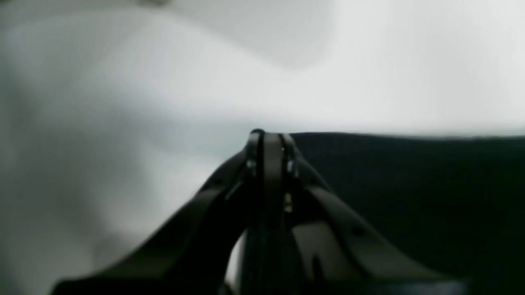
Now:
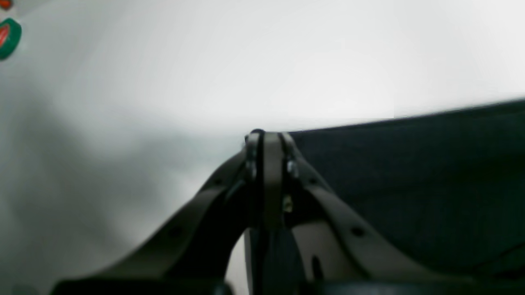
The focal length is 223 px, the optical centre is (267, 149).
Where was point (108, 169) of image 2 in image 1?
[59, 239]
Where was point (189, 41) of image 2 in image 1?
[189, 100]
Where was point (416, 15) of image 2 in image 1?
[422, 120]
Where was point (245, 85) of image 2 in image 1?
hidden
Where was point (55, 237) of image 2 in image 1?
out of view
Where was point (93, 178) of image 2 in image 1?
[37, 249]
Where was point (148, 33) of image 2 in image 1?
[142, 81]
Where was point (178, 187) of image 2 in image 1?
hidden
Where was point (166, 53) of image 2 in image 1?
[160, 108]
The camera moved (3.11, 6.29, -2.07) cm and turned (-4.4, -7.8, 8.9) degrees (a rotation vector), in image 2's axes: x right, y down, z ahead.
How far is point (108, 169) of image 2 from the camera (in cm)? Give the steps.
Match in image 1: (59, 239)
Lens distortion: small
With the camera's turn undone = (59, 239) rotated by (4.4, 7.8, -8.9) degrees = (127, 237)
Parallax in y = 237 - 169 = 68 px
Pixels from centre = 237 - 149 = 88 px
Depth = (focal length * move down - pixels from centre * move ahead) / parallax = (223 * 6.29 - 88 * (-2.07)) / 68 = (1402.67 - (-182.16)) / 68 = 1584.83 / 68 = 23.3 cm
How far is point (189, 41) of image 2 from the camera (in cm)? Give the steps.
Match in image 1: (189, 100)
Lens distortion: small
With the camera's turn undone = (189, 100) rotated by (4.4, 7.8, -8.9) degrees = (213, 94)
Parallax in y = 94 - 41 = 53 px
Pixels from centre = 94 - 149 = -55 px
Depth = (focal length * move down - pixels from centre * move ahead) / parallax = (223 * 6.29 - (-55) * (-2.07)) / 53 = (1402.67 - 113.85) / 53 = 1288.82 / 53 = 24.3 cm
